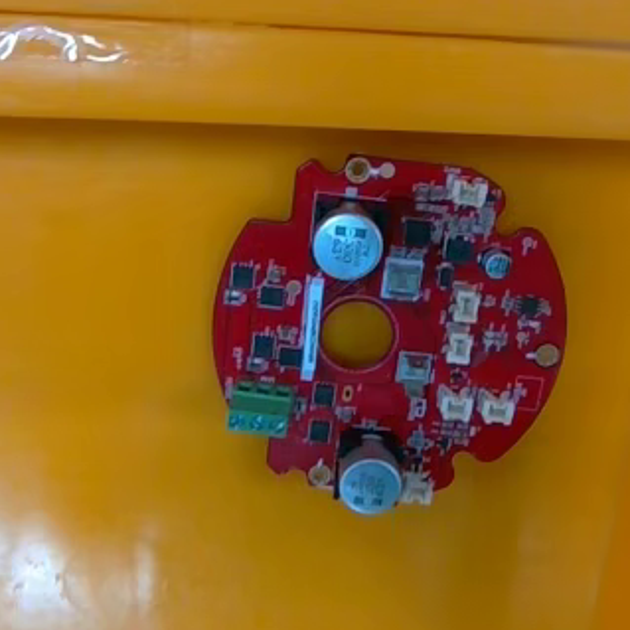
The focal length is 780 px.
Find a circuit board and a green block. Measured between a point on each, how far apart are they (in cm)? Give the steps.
Circuit board: at (478, 334), depth ≈ 20.1 cm
Green block: at (249, 405), depth ≈ 19.4 cm
Gap in the image plane ≈ 6.1 cm
Depth gap = 20.1 - 19.4 = 0.7 cm
Distance = sqrt(gap in the image plane^2 + depth gap^2) = sqrt(6.1^2 + 0.7^2) = 6.1 cm
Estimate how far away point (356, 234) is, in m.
0.17
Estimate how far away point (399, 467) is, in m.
0.20
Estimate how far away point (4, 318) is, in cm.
19.2
